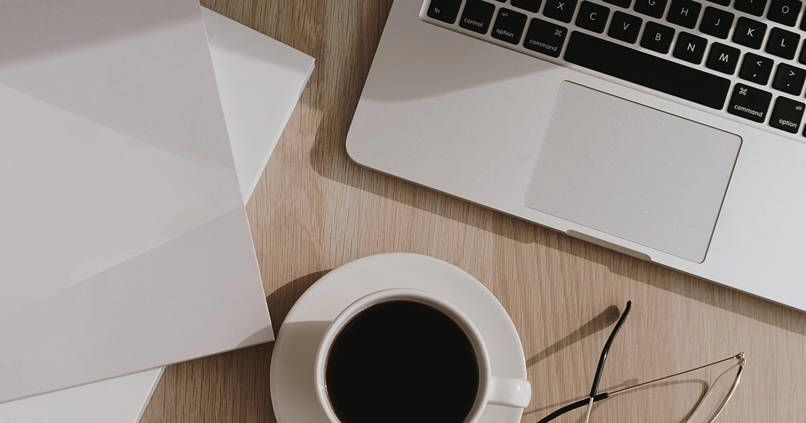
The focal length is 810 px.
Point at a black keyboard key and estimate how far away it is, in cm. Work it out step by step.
Pixel: (647, 69)
Endpoints: (568, 45), (726, 95)
Apparent size = √((726 − 568)² + (95 − 45)²) = 166 px
Physical size ≈ 9.2 cm
Distance from the camera = focal length × physical size ÷ apparent size = 810 × 9.2 ÷ 166 = 44.9 cm
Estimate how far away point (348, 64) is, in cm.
47.2
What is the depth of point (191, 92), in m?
0.433
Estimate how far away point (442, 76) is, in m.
0.452
